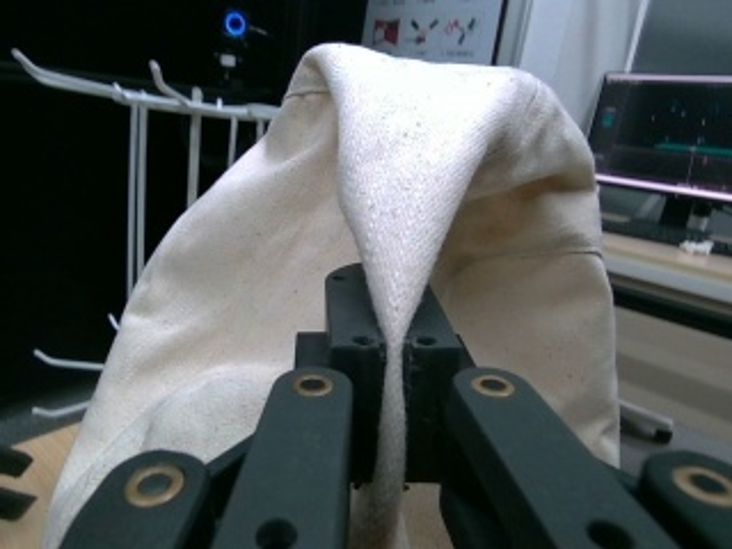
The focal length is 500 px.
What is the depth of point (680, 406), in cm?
113.0
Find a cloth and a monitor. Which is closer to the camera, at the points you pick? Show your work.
Cloth: at (415, 172), depth ≈ 9.5 cm
Monitor: at (701, 140), depth ≈ 149.7 cm
Comparison: 9.5 < 149.7
Closer: cloth
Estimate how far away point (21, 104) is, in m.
1.133
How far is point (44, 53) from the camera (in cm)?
112.6
